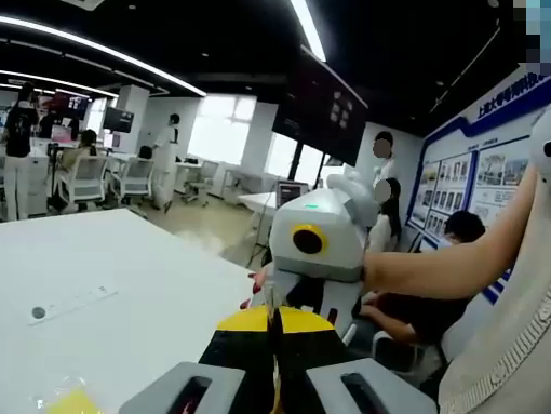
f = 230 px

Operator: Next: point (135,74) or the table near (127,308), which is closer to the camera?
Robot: table near (127,308)
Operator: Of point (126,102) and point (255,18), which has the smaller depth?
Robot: point (255,18)
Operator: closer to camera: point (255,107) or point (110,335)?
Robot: point (110,335)
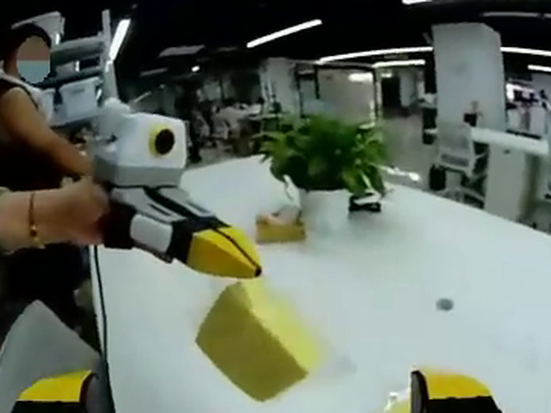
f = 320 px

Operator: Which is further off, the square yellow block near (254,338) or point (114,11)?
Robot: point (114,11)
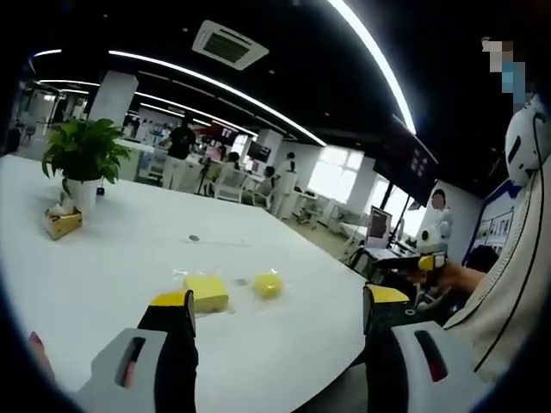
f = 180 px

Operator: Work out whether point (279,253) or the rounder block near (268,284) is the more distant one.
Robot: point (279,253)
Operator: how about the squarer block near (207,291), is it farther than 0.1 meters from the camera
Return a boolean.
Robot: true
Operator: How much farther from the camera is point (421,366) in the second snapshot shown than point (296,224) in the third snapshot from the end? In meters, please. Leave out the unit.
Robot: 0.26
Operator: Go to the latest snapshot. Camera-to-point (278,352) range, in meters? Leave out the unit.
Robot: 0.28
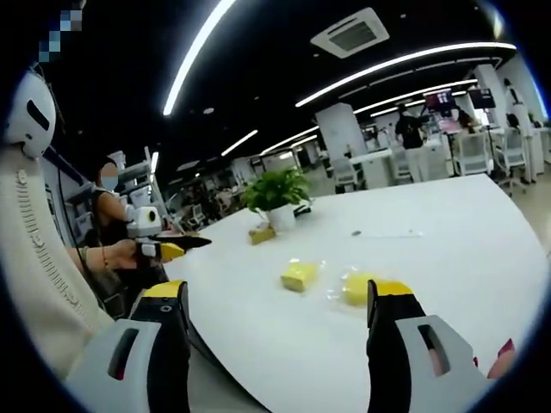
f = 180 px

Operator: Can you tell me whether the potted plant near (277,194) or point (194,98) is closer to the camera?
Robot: potted plant near (277,194)
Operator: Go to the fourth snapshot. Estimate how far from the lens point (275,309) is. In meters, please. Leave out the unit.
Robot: 0.41
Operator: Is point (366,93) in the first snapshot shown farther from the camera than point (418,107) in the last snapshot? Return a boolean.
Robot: false
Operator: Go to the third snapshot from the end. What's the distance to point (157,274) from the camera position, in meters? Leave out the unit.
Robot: 0.76
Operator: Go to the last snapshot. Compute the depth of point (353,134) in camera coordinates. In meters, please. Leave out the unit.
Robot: 5.26
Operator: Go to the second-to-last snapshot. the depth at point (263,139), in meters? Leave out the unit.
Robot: 6.15
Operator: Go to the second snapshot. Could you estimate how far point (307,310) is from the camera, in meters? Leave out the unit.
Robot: 0.59
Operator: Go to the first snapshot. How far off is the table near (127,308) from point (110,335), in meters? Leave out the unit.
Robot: 0.11
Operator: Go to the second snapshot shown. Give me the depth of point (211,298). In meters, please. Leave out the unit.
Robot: 0.65
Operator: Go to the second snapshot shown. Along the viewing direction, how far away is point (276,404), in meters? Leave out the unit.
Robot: 0.39
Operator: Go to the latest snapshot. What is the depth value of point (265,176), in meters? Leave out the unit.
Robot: 0.93
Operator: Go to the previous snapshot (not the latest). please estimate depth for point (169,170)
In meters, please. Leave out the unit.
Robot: 2.49
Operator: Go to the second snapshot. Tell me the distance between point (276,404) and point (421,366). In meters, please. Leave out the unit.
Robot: 0.23
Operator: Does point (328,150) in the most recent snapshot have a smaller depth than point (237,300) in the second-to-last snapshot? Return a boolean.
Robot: false
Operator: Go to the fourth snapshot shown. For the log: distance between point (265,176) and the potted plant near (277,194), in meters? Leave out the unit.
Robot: 0.11
